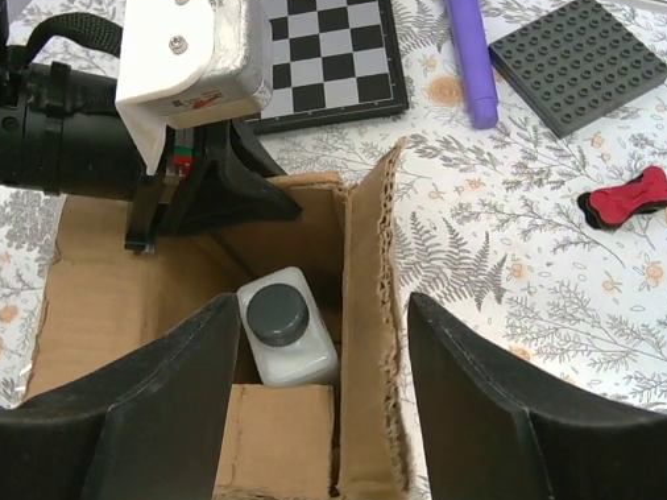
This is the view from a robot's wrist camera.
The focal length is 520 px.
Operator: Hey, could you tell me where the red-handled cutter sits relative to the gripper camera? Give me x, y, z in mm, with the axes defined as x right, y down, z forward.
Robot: (290, -41, 460)
